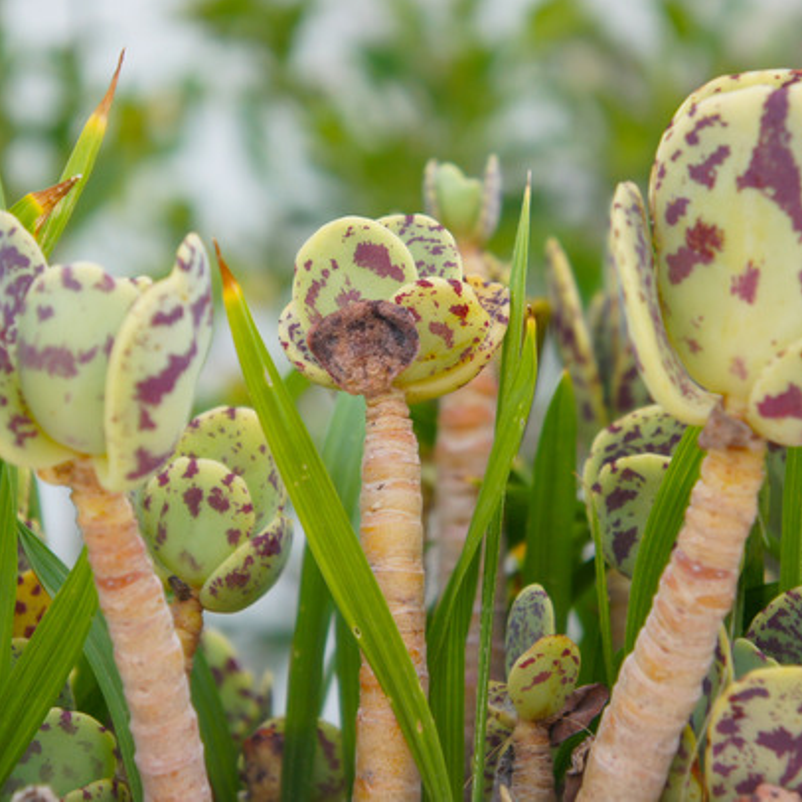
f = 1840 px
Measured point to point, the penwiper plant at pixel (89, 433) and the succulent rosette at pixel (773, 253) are 5 inches apart.
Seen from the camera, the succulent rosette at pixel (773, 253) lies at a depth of 13 inches.
